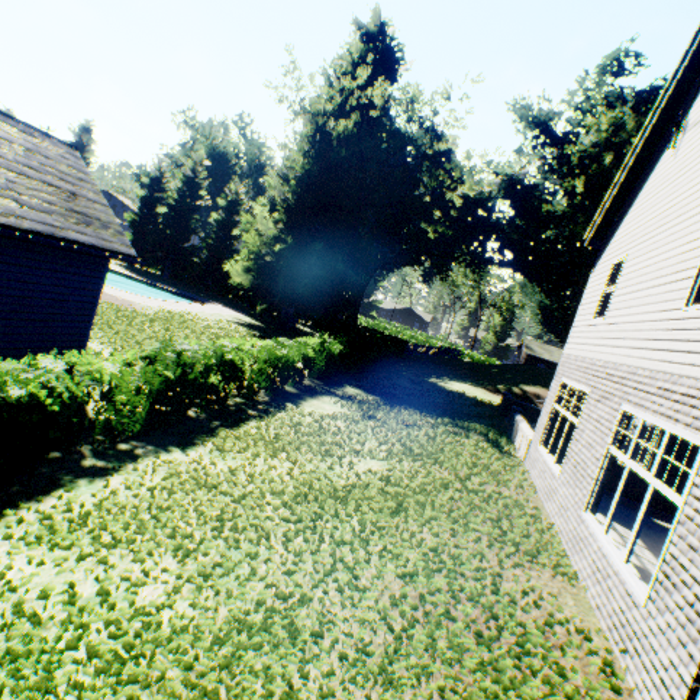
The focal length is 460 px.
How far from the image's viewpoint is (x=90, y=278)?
37.3ft

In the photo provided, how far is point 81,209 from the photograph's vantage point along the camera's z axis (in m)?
11.2

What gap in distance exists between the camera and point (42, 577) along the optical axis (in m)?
5.02

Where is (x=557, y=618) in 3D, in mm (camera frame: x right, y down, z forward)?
(2662, 3435, 6113)

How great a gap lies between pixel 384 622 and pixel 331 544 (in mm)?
1483

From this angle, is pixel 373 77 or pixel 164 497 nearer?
pixel 164 497

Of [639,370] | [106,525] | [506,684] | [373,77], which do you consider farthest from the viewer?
[373,77]

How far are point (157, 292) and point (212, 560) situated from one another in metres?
39.0

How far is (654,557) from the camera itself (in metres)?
9.74

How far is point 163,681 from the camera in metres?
4.03

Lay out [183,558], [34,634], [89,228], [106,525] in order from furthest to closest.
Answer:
[89,228] > [106,525] > [183,558] > [34,634]

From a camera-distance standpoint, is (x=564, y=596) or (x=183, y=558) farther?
(x=564, y=596)

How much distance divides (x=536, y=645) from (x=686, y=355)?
167 inches

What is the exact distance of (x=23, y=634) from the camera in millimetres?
4204

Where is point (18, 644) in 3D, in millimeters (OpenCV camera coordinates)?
(-2918, 2576, 4159)

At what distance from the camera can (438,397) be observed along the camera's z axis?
2577cm

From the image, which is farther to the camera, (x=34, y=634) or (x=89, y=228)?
(x=89, y=228)

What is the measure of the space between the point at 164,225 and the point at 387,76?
92.3 ft

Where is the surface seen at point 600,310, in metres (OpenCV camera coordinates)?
(6.33, -1.01, 11.73)

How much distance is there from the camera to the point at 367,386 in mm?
24326

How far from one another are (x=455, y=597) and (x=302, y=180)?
1289 inches

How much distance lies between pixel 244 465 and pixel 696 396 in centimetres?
742

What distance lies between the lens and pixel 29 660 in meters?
3.96
